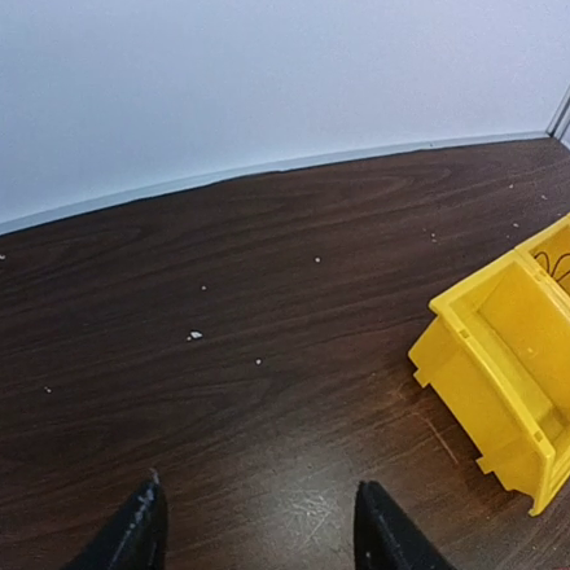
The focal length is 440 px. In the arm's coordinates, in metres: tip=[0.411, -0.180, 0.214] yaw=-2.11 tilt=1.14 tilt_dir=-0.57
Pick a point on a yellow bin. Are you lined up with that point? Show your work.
Yellow bin: pixel (531, 354)
Where the gripper would land if it went straight down: (237, 558)
Gap right in the picture ≈ 0.259 m
Gap up in the picture ≈ 0.150 m
Picture right, in the arm's axes = (cos(yaw), sin(yaw)) = (cos(-2.11), sin(-2.11)) = (-0.513, -0.858)
Picture up, in the arm's axes = (-sin(yaw), cos(yaw)) = (0.858, -0.513)
Move = gap right × picture right + gap up × picture up = 0.259 × (-0.513, -0.858) + 0.150 × (0.858, -0.513) = (-0.004, -0.299) m
Target = tip + move = (0.411, -0.180) + (-0.004, -0.299) = (0.407, -0.479) m
Distance to move = √((-0.004)² + (-0.299)²) = 0.299 m
Lined up (within 0.02 m)? 0.299 ≥ 0.02, so no
